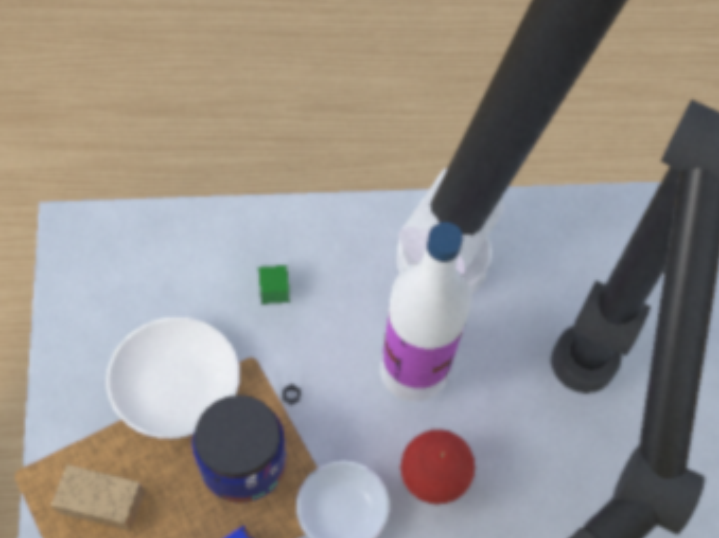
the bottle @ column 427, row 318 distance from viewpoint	947 millimeters.
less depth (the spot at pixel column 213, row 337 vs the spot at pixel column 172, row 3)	The spot at pixel column 213, row 337.
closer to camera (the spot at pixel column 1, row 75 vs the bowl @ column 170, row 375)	The bowl @ column 170, row 375.
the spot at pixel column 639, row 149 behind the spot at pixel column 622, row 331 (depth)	1300 millimeters.
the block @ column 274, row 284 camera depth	1145 millimeters.
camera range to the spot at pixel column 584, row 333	1034 millimeters.
